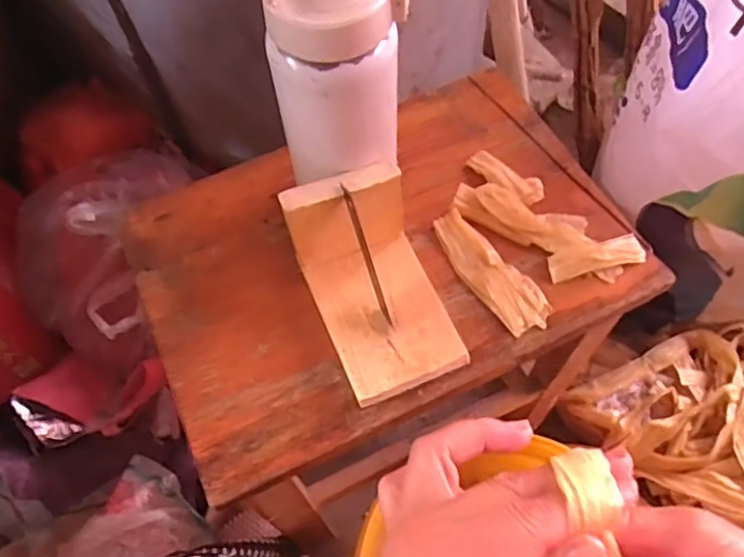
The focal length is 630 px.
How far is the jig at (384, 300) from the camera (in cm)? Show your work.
Opposite edges: (333, 177), (414, 387)
Physical size ≈ 14.2 cm
Size in pixels = √((414 - 333)² + (387 - 177)²) = 225 px
Distance = focal length · physical size / size in pixels = 630 · 14.2 / 225 = 39.8 cm
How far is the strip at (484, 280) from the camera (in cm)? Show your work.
Opposite edges: (438, 218), (543, 329)
Physical size ≈ 10.6 cm
Size in pixels = √((543 - 438)² + (329 - 218)²) = 153 px
Distance = focal length · physical size / size in pixels = 630 · 10.6 / 153 = 43.6 cm
